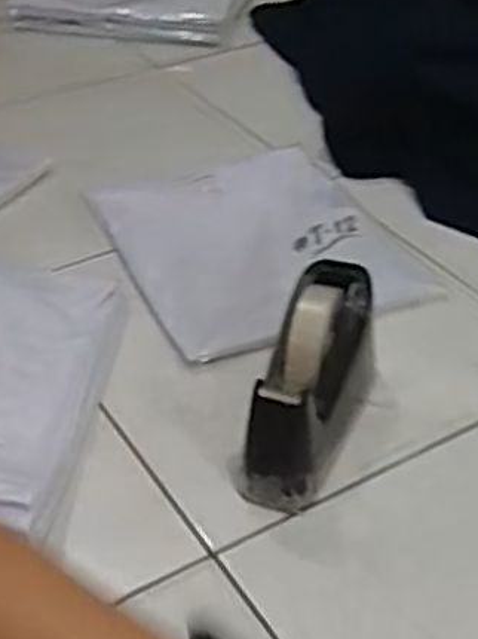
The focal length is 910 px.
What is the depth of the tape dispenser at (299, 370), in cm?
73.9
